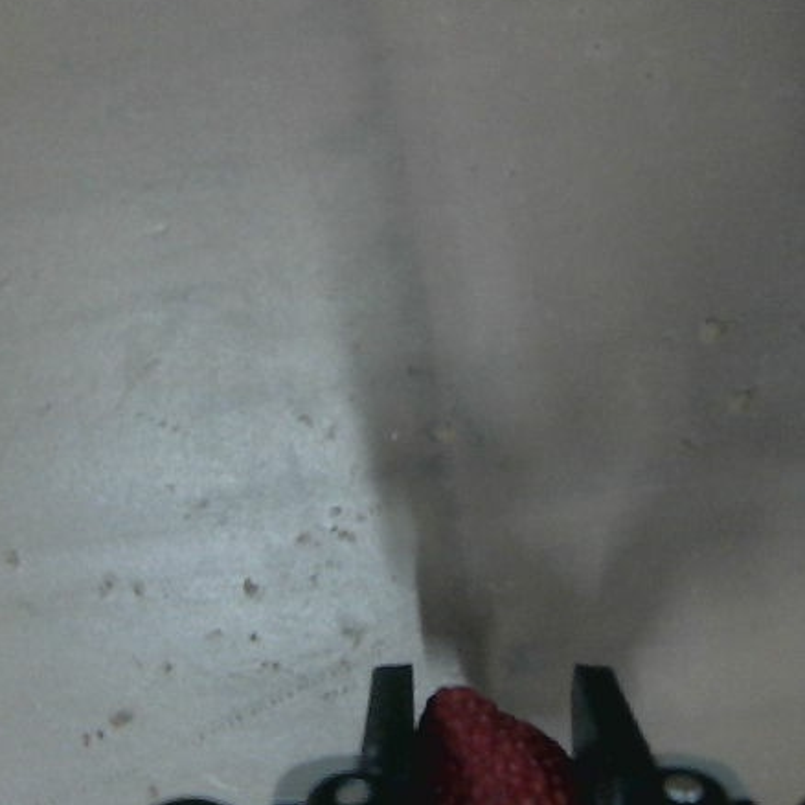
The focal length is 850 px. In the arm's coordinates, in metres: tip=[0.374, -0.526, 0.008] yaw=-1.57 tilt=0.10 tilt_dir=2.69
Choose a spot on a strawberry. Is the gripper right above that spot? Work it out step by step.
Strawberry: pixel (493, 780)
Going straight down, the gripper lands at: (493, 723)
Offset right in the image ≈ 0.000 m
Offset up in the image ≈ 0.005 m, ignoring height (the point only appears below the landing spot because of the viewpoint)
Image right, in the arm's axes = (cos(yaw), sin(yaw)) = (cos(-1.57), sin(-1.57)) = (0.001, -1.000)
Image up, in the arm's axes = (-sin(yaw), cos(yaw)) = (1.000, 0.001)
Move = offset right × image right + offset up × image up = 0.000 × (0.001, -1.000) + 0.005 × (1.000, 0.001) = (0.005, 0.000) m
Goal = tip + move = (0.374, -0.526) + (0.005, 0.000) = (0.379, -0.526) m
Distance to move = √(0.005² + 0.000²) = 0.005 m
Lined up (within 0.02 m)? 0.005 < 0.02, so yes
